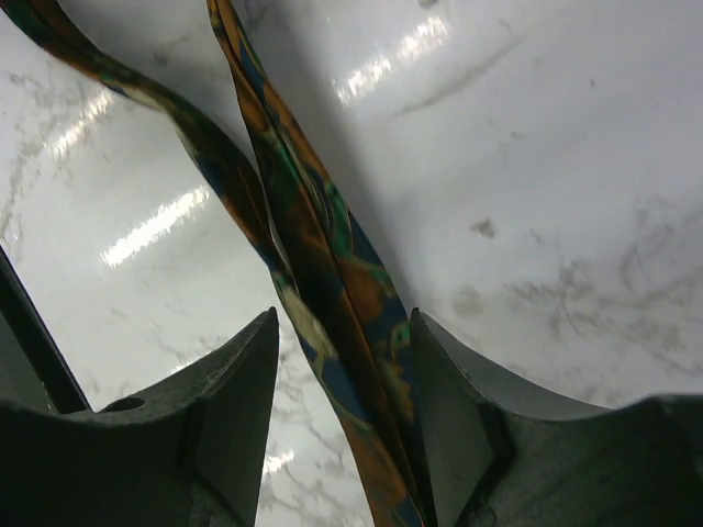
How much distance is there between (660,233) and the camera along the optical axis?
145 mm

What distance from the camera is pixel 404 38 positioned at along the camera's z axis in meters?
0.160

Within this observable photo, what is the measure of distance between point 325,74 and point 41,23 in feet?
0.469

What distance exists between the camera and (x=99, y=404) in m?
0.302

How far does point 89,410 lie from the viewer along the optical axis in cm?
30.8

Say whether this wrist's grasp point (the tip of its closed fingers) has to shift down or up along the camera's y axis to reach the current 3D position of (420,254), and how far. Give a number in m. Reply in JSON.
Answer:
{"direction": "up", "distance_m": 0.025}

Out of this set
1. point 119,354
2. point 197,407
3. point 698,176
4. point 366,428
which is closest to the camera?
point 197,407

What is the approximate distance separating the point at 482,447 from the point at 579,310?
113 mm

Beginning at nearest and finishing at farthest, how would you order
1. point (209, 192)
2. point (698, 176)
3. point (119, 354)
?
1. point (698, 176)
2. point (209, 192)
3. point (119, 354)

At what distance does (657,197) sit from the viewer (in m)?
0.142

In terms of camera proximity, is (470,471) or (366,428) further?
(366,428)

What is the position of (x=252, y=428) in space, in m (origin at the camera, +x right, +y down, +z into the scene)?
(-0.025, 0.042, 0.108)

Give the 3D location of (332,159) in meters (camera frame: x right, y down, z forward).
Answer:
(-0.007, -0.045, 0.184)

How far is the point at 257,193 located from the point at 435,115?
0.083 meters

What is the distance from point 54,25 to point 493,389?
25.3cm

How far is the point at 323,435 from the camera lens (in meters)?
0.227

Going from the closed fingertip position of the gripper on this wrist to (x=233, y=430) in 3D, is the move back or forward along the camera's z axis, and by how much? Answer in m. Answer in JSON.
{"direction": "back", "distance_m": 0.058}

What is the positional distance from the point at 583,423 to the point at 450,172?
136 millimetres

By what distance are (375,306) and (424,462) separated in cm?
7.9

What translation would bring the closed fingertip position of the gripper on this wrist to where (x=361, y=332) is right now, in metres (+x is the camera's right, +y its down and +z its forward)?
(0.007, 0.009, 0.040)

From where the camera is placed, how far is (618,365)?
0.161 meters

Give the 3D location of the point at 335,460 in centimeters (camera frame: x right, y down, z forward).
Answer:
(-0.7, 10.5, 22.9)

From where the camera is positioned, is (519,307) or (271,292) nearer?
(519,307)

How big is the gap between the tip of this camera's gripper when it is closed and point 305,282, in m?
0.050

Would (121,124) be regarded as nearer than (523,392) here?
No

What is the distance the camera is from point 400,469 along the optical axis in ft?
0.648

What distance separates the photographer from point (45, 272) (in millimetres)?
285
